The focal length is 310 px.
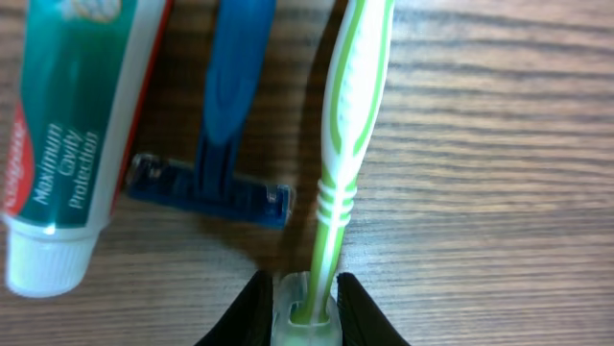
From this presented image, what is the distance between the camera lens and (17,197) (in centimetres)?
6.4

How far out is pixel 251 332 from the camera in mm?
64

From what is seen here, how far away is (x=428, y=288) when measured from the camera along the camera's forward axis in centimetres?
10.9

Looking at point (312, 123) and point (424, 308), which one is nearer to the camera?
point (312, 123)

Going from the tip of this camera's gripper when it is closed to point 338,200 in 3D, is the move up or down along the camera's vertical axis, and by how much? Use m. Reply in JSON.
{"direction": "up", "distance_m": 0.028}

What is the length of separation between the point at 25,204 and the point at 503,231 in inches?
5.13

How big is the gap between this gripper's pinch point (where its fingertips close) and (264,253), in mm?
16

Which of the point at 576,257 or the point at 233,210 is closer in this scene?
the point at 233,210

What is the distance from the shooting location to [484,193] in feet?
0.318

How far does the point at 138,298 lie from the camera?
0.102m

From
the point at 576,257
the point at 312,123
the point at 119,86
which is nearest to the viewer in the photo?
the point at 119,86

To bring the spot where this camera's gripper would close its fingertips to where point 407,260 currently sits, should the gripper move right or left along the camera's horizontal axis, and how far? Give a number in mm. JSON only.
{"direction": "right", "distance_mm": 34}

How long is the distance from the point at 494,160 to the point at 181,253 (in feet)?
0.327

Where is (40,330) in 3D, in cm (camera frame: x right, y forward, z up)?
(-8.9, 10.3, -5.2)

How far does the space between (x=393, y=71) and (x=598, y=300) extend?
121 millimetres

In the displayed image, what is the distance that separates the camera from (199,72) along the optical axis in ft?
0.255

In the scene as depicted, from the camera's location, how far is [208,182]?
0.076 m

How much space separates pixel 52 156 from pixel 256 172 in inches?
1.80

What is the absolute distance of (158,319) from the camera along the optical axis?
105 millimetres

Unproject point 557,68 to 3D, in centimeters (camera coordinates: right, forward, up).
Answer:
(6.8, 8.4, 2.9)

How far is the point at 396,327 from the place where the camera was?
0.115 metres

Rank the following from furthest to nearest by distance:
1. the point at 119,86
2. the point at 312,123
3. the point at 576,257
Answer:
the point at 576,257, the point at 312,123, the point at 119,86

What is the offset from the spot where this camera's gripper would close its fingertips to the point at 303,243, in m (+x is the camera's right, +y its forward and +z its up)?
(0.000, 0.003, 0.012)

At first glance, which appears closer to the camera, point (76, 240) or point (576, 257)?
point (76, 240)

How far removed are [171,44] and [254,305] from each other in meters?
0.065

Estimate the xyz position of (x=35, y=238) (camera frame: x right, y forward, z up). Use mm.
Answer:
(-60, 68, -14)

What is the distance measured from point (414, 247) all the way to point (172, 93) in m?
0.086
